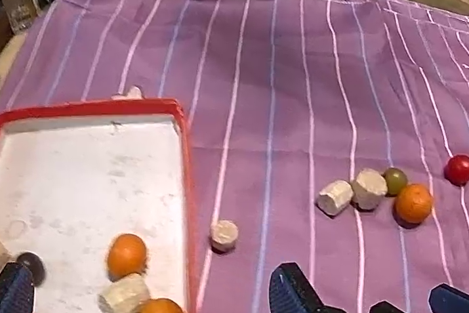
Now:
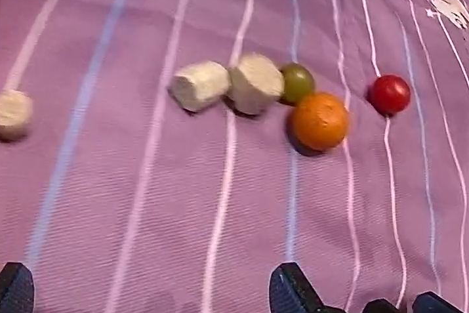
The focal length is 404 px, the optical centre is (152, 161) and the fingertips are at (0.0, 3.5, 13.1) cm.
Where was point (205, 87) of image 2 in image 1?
[339, 199]
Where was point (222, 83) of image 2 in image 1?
[349, 193]
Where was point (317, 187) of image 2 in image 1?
[418, 248]
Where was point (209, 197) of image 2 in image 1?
[353, 268]
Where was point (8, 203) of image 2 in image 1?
[233, 292]
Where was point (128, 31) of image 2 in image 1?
[280, 168]
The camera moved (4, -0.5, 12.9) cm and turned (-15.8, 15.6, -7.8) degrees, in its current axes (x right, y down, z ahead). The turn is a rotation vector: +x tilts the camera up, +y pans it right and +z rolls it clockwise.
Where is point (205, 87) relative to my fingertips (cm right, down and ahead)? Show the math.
In image 1: (339, 199)
Lens distortion: too large to triangulate
Depth by eye ≈ 22.0 cm
Right of the camera = (x − centre x) × depth / focal length = (205 − 152) × 22.0 / 404 = 2.9 cm
Down from the camera = (y − centre y) × depth / focal length = (87 − 161) × 22.0 / 404 = -4.0 cm
Offset = (right, down, depth) − fingertips = (2.9, -4.0, 22.0) − (0.0, 3.5, 13.1) = (2.9, -7.5, 8.9) cm
Is that point where the fingertips would close? no
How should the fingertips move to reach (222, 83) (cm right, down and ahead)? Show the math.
In image 1: (349, 193)
Lens distortion: too large to triangulate
Depth by eye ≈ 22.6 cm
Right of the camera ≈ 4.0 cm
Down from the camera ≈ -4.5 cm
Offset = (right, down, depth) − fingertips = (4.0, -4.5, 22.6) − (0.0, 3.5, 13.1) = (4.0, -8.0, 9.5) cm
Is that point where the fingertips would close? no
